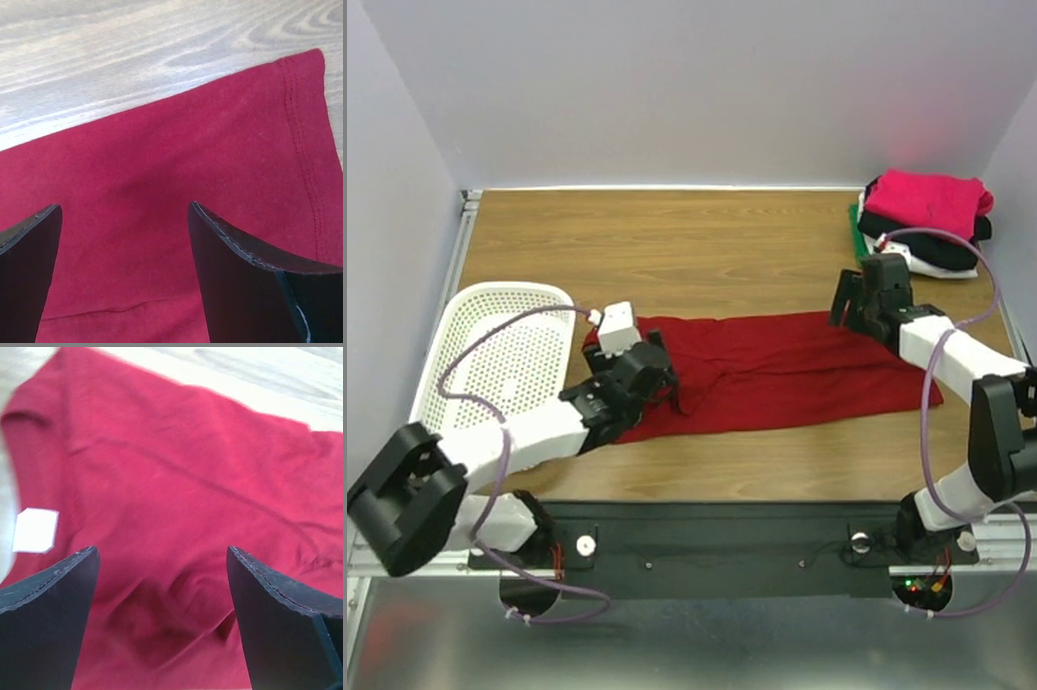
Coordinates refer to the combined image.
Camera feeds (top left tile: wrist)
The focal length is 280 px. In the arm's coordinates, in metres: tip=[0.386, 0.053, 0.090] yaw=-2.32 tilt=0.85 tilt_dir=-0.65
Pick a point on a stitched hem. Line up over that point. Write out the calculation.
Stitched hem: pixel (303, 143)
Going straight down, the gripper lands at: (136, 198)
Offset right in the picture ≈ 0.115 m
Offset up in the picture ≈ 0.037 m
Picture right, in the arm's axes = (cos(yaw), sin(yaw)) = (cos(-2.32), sin(-2.32)) = (-0.681, -0.732)
Picture up, in the arm's axes = (-sin(yaw), cos(yaw)) = (0.732, -0.681)
Move = offset right × picture right + offset up × picture up = 0.115 × (-0.681, -0.732) + 0.037 × (0.732, -0.681) = (-0.051, -0.109) m
Goal = tip + move = (0.386, 0.053) + (-0.051, -0.109) = (0.335, -0.056) m
Distance to move = √((-0.051)² + (-0.109)²) = 0.120 m
Lined up before moving (within 0.02 m)? 0.120 ≥ 0.02, so no
